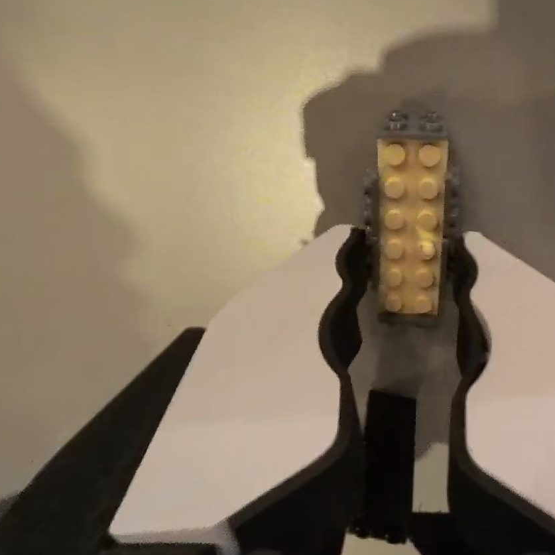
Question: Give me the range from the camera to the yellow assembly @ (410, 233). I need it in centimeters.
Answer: Approximately 12.6 cm.

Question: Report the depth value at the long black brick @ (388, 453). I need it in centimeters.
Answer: Approximately 15.2 cm.

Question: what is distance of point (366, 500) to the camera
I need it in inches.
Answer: Approximately 5.4 in.

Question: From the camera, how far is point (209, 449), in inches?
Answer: Approximately 3.0 in.

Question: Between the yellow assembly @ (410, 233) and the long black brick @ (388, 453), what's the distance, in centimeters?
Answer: Approximately 6.7 cm.

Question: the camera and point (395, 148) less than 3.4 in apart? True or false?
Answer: False.

